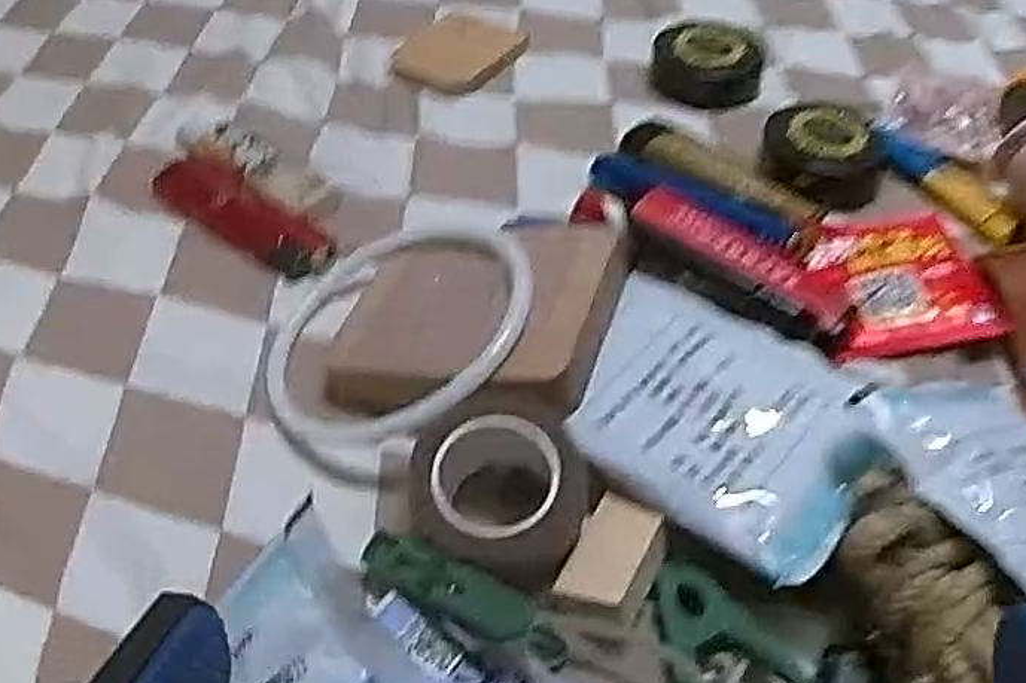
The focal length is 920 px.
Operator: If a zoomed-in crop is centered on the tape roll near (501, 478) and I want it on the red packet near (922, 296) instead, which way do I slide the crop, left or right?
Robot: Right.
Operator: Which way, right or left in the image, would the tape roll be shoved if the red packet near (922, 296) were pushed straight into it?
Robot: Left.
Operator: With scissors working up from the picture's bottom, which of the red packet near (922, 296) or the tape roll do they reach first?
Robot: The tape roll.
